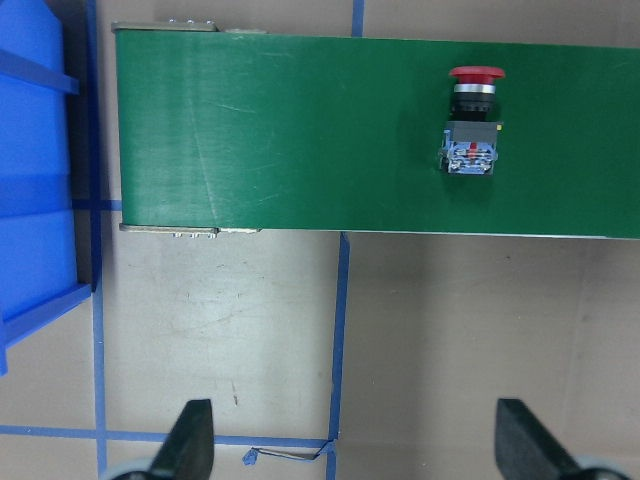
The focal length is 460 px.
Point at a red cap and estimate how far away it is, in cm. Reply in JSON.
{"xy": [467, 74], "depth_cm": 34.5}
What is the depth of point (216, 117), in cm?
36.4
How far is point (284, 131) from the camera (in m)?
0.366
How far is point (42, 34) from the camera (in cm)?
37.7
